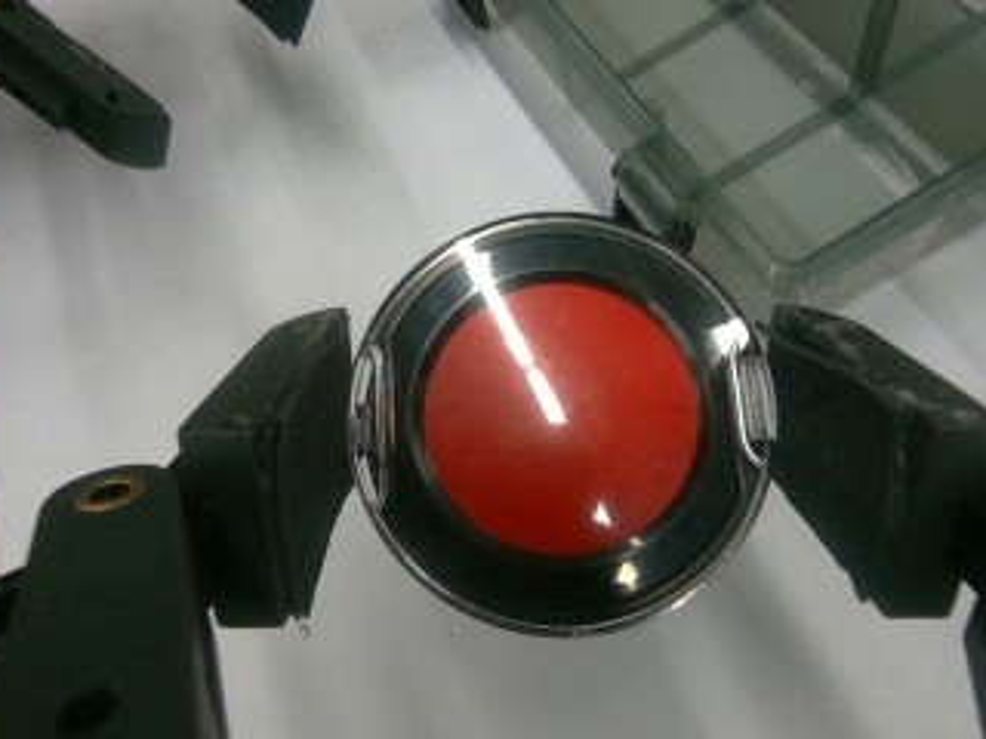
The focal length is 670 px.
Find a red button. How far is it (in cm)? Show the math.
Location: (562, 420)
Edge pixels: (423, 418), (697, 418)
Apparent span = 697 − 423 = 274 px
Actual span ≈ 3.5 cm
Depth = focal length × actual span ÷ apparent span = 670 × 3.5 ÷ 274 = 8.6 cm
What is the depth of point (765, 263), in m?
0.128
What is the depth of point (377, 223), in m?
0.207
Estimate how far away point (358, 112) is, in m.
0.227
